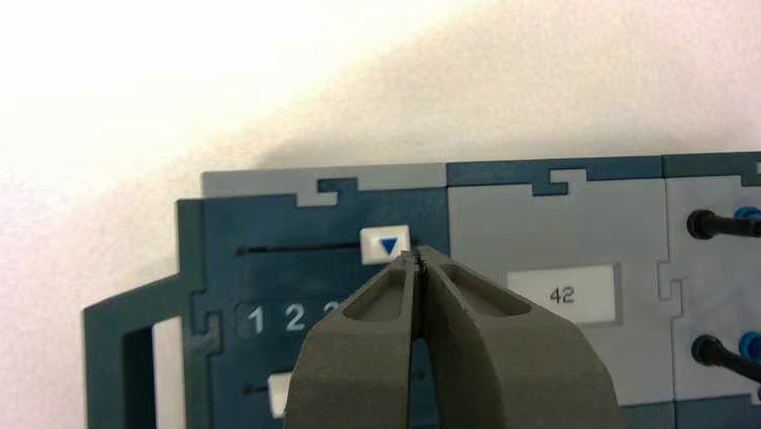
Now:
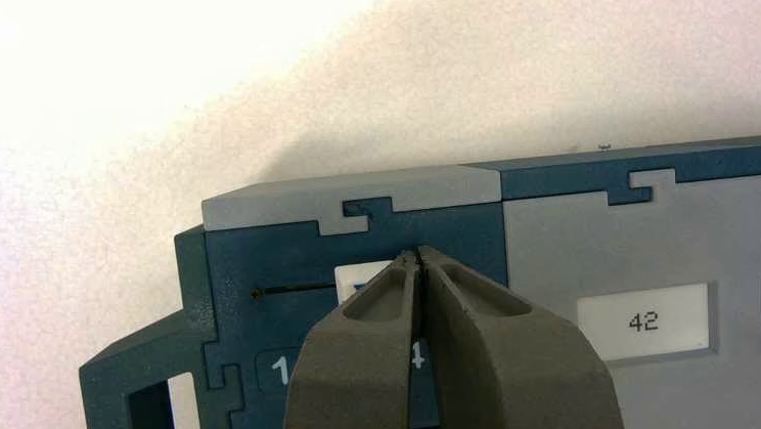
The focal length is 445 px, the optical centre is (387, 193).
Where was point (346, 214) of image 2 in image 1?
[319, 190]
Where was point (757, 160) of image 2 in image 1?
[650, 166]
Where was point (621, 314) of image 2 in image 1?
[544, 288]
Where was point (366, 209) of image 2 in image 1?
[336, 187]
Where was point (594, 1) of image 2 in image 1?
[539, 44]
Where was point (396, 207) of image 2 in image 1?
[360, 187]
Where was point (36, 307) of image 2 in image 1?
[30, 282]
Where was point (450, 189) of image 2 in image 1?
[405, 175]
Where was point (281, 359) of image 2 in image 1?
[258, 310]
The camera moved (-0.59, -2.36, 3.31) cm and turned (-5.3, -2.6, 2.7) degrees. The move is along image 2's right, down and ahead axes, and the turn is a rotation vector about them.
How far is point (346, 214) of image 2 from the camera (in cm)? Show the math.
Same point in image 1: (319, 190)
Lens distortion: small
Corrected for the turn = (319, 190) rotated by (5.3, 2.6, -2.7) degrees = (338, 152)
Disparity in y = 152 − 214 = -62 px
Pixels from centre = 152 − 193 = -41 px
Depth = (focal length × move down − pixels from centre × move ahead) ÷ disparity = (445 × (-2.36) − (-41) × 3.31) ÷ (-62) = (-1050.2 − (-135.71)) ÷ (-62) = -914.49 ÷ (-62) = 14.7 cm
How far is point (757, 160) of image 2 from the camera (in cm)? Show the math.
Same point in image 1: (650, 166)
Lens distortion: small
Corrected for the turn = (650, 166) rotated by (5.3, 2.6, -2.7) degrees = (679, 110)
Disparity in x = 679 − 757 = -78 px
Pixels from centre = 679 − 387 = 292 px
Depth = (focal length × move right − pixels from centre × move ahead) ÷ disparity = (445 × (-0.59) − 292 × 3.31) ÷ (-78) = (-262.55 − 966.52) ÷ (-78) = -1229.07 ÷ (-78) = 15.8 cm
